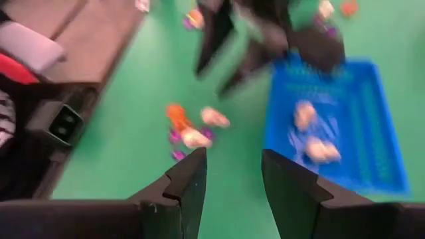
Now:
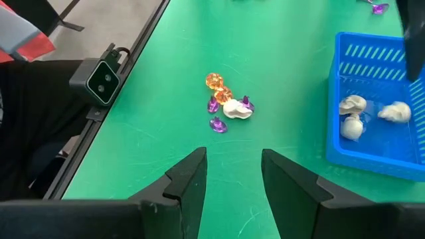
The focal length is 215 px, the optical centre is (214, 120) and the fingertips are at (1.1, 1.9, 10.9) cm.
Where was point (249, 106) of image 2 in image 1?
[209, 136]
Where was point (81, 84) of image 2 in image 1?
[40, 129]
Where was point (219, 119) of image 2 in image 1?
[180, 150]
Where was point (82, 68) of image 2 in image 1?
[41, 113]
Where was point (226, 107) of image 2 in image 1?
[186, 138]
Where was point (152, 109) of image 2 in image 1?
[115, 145]
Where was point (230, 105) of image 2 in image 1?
[190, 136]
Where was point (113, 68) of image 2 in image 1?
[77, 110]
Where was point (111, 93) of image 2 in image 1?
[75, 134]
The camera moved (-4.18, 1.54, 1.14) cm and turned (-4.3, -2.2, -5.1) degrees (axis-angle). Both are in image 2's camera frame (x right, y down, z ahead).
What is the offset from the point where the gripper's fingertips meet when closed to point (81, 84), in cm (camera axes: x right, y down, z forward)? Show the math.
Match in image 1: (40, 129)
Lens distortion: small
Without the rotation = (40, 129) rotated by (4.3, 2.2, 5.1) degrees = (53, 98)
Shift in x = 53 − 81 = -28 px
Pixels from centre = 53 − 214 = -161 px
Depth = (focal length × move right − pixels from centre × move ahead) ÷ shift = (215 × (-4.18) − (-161) × 1.14) ÷ (-28) = (-898.7 − (-183.54)) ÷ (-28) = -715.16 ÷ (-28) = 25.5 cm
Right of the camera = (x − centre x) × depth ÷ focal length = (81 − 214) × 25.5 ÷ 215 = -15.8 cm
Down from the camera = (y − centre y) × depth ÷ focal length = (84 − 120) × 25.5 ÷ 215 = -4.3 cm
From the fingertips = (right, down, depth) − fingertips = (-15.8, -4.3, 25.5) − (1.1, 1.9, 10.9) = (-16.9, -6.2, 14.6) cm
Would closing now pinch that exact spot? no
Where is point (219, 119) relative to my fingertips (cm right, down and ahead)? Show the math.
Match in image 1: (180, 150)
Lens distortion: small
Without the rotation = (180, 150) rotated by (4.3, 2.2, 5.1) degrees = (187, 131)
Shift in x = 187 − 219 = -32 px
Pixels from centre = 187 − 214 = -27 px
Depth = (focal length × move right − pixels from centre × move ahead) ÷ shift = (215 × (-4.18) − (-27) × 1.14) ÷ (-32) = (-898.7 − (-30.78)) ÷ (-32) = -867.92 ÷ (-32) = 27.1 cm
Right of the camera = (x − centre x) × depth ÷ focal length = (219 − 214) × 27.1 ÷ 215 = 0.6 cm
Down from the camera = (y − centre y) × depth ÷ focal length = (119 − 120) × 27.1 ÷ 215 = -0.1 cm
From the fingertips = (right, down, depth) − fingertips = (0.6, -0.1, 27.1) − (1.1, 1.9, 10.9) = (-0.5, -2.0, 16.2) cm
Would closing now pinch that exact spot? no
